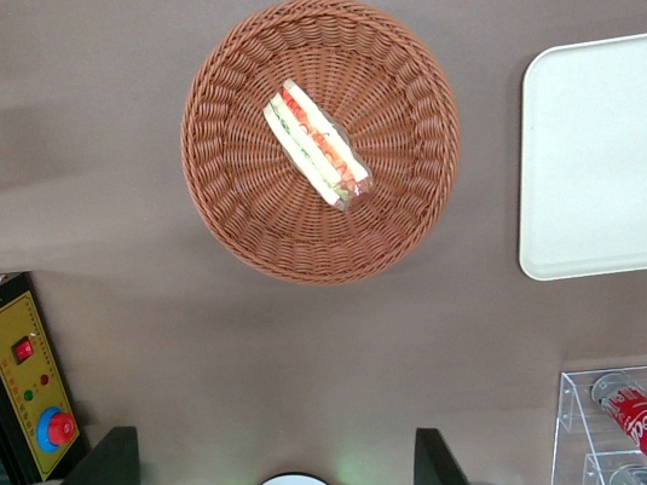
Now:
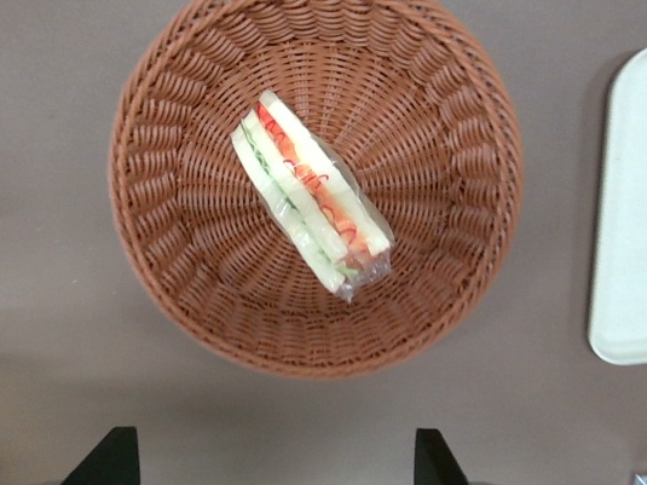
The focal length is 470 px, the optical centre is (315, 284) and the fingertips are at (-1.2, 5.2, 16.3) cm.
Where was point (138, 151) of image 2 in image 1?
[201, 120]
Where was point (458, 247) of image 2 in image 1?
[420, 189]
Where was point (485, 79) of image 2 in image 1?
[432, 71]
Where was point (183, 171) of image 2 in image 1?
[228, 136]
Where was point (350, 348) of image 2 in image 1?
[344, 263]
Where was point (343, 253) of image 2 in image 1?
[338, 180]
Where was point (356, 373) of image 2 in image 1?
[348, 280]
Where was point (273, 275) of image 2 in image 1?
[290, 211]
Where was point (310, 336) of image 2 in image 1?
[316, 256]
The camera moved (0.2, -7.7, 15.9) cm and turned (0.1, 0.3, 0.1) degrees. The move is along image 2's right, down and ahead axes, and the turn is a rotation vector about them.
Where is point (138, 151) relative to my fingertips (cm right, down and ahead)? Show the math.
Match in image 1: (201, 120)
Lens distortion: small
Corrected for the turn = (201, 120) rotated by (-0.1, -0.3, -0.1) degrees = (198, 121)
Disparity in x = 198 - 138 = 60 px
Pixels from centre = 198 - 315 = -117 px
Depth = (focal length * move right - pixels from centre * move ahead) / disparity = (470 * 0.2 - (-117) * 15.9) / 60 = (94 - (-1860.3)) / 60 = 1954.3 / 60 = 32.6 cm
Right of the camera = (x - centre x) * depth / focal length = (138 - 315) * 32.6 / 470 = -12.3 cm
Down from the camera = (y - centre y) * depth / focal length = (151 - 284) * 32.6 / 470 = -9.2 cm
Offset = (right, down, depth) - fingertips = (-12.3, -9.2, 32.6) - (-1.2, 5.2, 16.3) = (-11.1, -14.4, 16.3) cm
Would closing now pinch that exact spot? no
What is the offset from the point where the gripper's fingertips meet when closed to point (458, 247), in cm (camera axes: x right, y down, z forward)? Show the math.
Match in image 1: (420, 189)
Lens distortion: small
Corrected for the turn = (420, 189) rotated by (-0.1, -0.3, -0.1) degrees = (417, 190)
Disparity in y = 190 - 247 = -57 px
Pixels from centre = 190 - 284 = -94 px
Depth = (focal length * move down - pixels from centre * move ahead) / disparity = (470 * (-7.7) - (-94) * 15.9) / (-57) = (-3619 - (-1494.6)) / (-57) = -2124.4 / (-57) = 37.3 cm
Right of the camera = (x - centre x) * depth / focal length = (458 - 315) * 37.3 / 470 = 11.3 cm
Down from the camera = (y - centre y) * depth / focal length = (247 - 284) * 37.3 / 470 = -2.9 cm
Offset = (right, down, depth) - fingertips = (11.3, -2.9, 37.3) - (-1.2, 5.2, 16.3) = (12.5, -8.1, 21.0) cm
Would closing now pinch that exact spot? no
